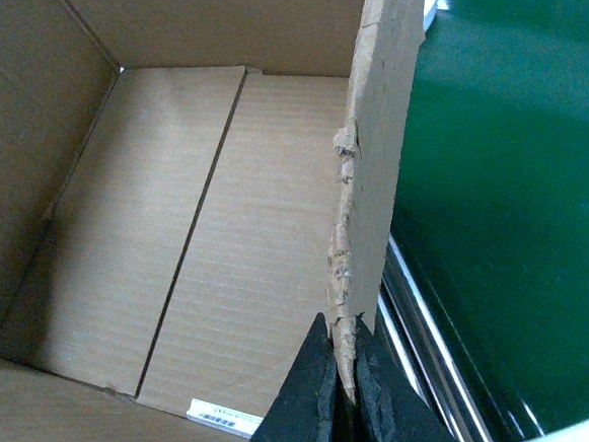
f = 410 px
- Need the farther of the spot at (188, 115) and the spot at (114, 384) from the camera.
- The farther one is the spot at (188, 115).
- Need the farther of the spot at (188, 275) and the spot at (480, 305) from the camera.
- The farther one is the spot at (480, 305).
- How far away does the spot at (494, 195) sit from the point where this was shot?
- Somewhere near 430 mm.
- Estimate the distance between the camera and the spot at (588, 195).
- It's roughly 397 mm from the lens.
